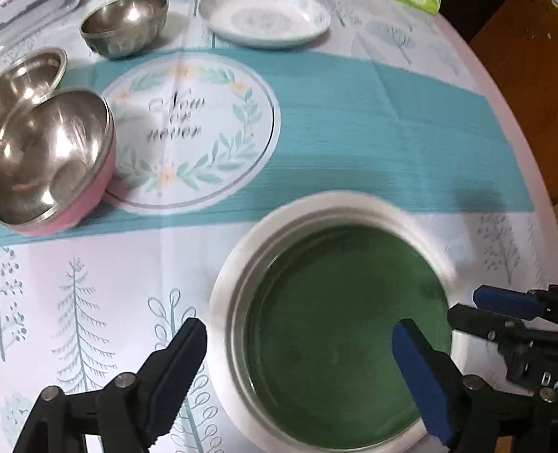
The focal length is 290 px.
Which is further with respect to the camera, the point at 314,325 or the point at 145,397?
the point at 314,325

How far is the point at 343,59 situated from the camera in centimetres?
32.9

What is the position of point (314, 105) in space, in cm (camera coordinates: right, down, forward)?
(3.7, -13.0, 28.8)

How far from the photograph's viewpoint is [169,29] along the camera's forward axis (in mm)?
301

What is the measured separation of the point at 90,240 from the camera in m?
0.20

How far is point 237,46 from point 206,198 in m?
0.21

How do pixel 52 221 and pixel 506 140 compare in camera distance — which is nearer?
pixel 52 221

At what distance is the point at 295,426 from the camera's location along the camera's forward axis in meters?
0.17

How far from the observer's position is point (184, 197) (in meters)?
0.23

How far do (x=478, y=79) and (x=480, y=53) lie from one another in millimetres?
1745

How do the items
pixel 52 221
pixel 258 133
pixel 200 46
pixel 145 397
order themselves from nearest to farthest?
pixel 145 397 → pixel 52 221 → pixel 258 133 → pixel 200 46

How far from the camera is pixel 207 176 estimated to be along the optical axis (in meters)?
0.24

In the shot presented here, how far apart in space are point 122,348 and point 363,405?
0.635 ft

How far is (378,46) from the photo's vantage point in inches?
14.25

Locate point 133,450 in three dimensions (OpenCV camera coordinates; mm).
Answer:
(-35, 51, 45)

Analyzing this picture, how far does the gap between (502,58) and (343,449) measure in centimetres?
223.0

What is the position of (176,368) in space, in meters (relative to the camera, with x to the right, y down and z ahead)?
(-0.035, 0.046, 0.082)

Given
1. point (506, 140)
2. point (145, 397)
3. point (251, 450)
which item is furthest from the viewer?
point (506, 140)

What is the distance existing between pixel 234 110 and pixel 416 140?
0.21 m

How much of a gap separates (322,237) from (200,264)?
0.10 metres

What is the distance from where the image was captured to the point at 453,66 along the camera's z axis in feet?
1.32

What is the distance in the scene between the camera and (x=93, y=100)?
0.568 feet

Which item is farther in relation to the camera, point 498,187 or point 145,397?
point 498,187
